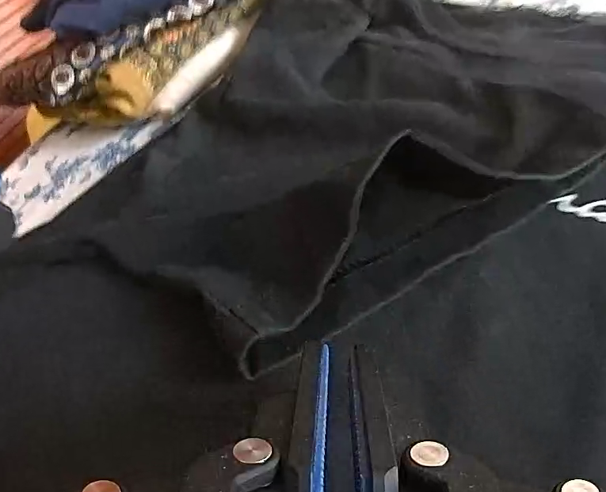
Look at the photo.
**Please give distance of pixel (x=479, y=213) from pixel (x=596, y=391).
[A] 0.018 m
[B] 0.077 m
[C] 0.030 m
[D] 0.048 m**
B

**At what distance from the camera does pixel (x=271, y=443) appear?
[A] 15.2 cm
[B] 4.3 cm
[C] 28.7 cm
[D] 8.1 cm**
D

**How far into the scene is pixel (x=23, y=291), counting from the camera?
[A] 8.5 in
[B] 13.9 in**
A

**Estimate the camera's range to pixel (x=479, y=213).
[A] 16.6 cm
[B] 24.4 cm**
A

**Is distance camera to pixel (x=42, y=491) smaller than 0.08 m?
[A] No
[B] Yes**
A

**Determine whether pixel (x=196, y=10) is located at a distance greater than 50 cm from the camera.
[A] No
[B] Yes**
A

